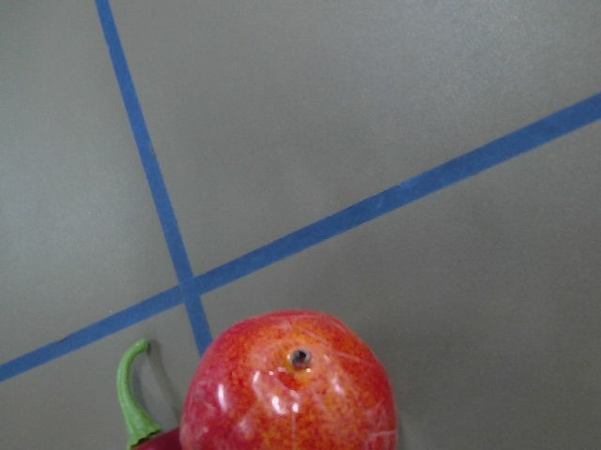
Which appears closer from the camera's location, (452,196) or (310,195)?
(452,196)

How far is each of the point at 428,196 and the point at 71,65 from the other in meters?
0.241

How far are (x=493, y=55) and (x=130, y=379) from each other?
9.52 inches

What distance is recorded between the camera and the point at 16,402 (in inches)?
10.48

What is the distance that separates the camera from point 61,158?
0.274 m

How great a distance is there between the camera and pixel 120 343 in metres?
0.242

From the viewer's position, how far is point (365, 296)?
0.641ft

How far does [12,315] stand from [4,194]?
0.266ft

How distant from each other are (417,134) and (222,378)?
0.131 m

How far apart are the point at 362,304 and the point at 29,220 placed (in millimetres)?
222

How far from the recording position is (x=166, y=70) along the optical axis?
0.251 meters

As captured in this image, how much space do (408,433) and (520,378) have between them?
5.1 cm

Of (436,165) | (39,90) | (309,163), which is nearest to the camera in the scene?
(436,165)

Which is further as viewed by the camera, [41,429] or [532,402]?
[41,429]

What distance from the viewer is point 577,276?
0.167 metres

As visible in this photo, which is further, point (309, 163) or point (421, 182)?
point (309, 163)

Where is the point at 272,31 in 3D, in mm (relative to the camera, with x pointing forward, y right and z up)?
(228, -15, 101)

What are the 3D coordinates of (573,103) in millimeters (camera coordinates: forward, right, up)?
(174, 110, 48)

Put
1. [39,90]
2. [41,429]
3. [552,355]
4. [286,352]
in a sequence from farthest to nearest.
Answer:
[39,90] > [41,429] > [552,355] > [286,352]

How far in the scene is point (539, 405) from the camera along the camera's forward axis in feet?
0.547

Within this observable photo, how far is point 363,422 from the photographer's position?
0.132 meters

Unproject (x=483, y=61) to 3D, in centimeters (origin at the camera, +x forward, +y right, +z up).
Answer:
(18.8, 7.9, 7.1)

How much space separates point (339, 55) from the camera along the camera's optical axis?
21.3cm
